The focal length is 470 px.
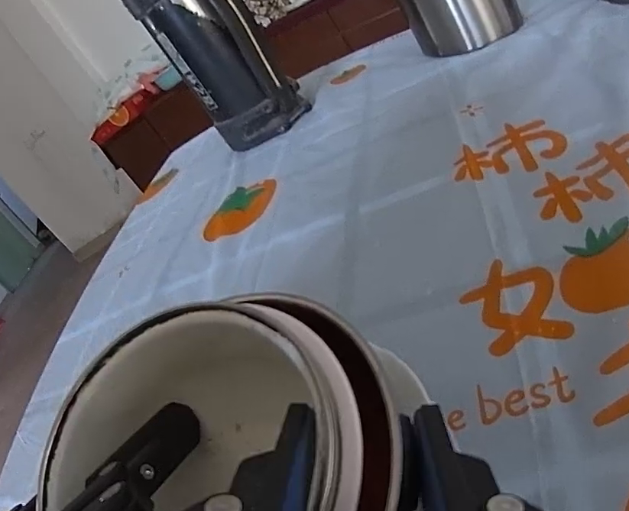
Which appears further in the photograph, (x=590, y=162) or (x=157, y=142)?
(x=157, y=142)

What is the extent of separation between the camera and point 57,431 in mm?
144

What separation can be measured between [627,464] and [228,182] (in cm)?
48.1

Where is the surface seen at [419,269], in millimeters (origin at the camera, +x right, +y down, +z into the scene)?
(58, 7, 256)

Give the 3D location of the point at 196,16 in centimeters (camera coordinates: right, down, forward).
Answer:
(-13.9, -27.5, 47.7)

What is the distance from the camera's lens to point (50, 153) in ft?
10.387

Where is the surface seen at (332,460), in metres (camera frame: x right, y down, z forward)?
(0.003, 0.045, 0.097)

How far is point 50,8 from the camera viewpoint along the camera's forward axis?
7.999 ft

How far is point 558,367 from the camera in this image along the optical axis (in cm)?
16.7

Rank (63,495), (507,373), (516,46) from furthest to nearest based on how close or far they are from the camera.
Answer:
1. (516,46)
2. (507,373)
3. (63,495)

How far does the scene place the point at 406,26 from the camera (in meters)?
1.957

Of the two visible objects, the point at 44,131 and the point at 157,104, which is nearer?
the point at 157,104

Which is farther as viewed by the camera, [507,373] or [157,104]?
[157,104]

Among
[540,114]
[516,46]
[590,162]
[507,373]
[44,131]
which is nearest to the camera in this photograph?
[507,373]

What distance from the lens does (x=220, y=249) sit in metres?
0.411

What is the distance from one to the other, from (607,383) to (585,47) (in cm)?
33.7

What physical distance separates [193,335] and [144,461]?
0.045 meters

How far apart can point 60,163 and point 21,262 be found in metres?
2.995

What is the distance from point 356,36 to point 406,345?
2.107 metres

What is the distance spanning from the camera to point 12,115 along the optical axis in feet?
9.734

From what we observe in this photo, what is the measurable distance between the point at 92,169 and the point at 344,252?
3431 mm

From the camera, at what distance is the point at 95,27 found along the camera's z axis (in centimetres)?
252.3

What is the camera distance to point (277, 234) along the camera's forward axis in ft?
1.228
